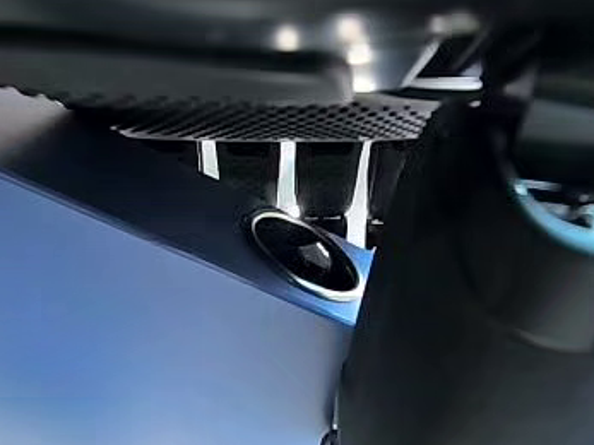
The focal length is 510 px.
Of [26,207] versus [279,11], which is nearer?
[279,11]

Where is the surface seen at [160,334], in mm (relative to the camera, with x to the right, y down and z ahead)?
(-24, 19, 86)

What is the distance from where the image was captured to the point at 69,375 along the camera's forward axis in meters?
0.10

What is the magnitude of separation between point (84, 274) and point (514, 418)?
64mm

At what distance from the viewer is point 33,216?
0.245 ft

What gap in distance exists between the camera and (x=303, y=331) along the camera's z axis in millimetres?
80

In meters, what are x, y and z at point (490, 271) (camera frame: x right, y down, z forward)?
(0.017, 0.004, 0.046)

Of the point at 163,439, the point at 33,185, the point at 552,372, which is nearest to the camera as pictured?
the point at 552,372

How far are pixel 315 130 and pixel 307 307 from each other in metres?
0.03

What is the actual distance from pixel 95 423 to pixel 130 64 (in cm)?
8.4

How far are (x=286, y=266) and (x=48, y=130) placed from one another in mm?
43

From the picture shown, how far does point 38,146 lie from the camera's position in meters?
0.08

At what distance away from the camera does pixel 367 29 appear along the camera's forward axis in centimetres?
5.3

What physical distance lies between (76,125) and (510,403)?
0.251ft

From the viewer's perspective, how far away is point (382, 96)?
0.250ft

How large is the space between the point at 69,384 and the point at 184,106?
6.2 centimetres

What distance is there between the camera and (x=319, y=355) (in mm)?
82

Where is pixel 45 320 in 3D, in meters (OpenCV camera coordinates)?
(-0.045, 0.017, 0.088)

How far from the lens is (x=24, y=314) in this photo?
3.46 inches

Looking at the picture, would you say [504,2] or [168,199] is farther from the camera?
[168,199]

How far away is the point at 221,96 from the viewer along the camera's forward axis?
6.5 cm

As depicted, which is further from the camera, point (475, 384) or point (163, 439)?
point (163, 439)

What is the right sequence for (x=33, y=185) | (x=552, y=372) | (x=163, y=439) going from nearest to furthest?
1. (x=552, y=372)
2. (x=33, y=185)
3. (x=163, y=439)
